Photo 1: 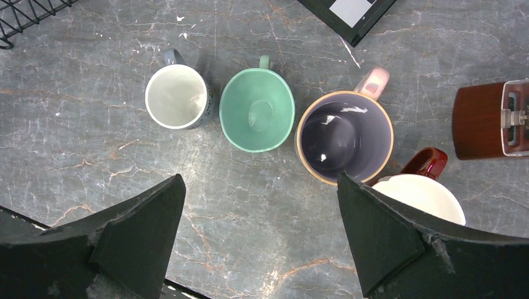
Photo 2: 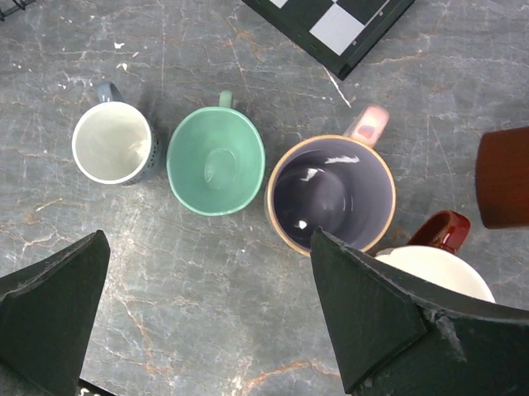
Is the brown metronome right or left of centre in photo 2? right
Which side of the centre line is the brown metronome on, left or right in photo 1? right
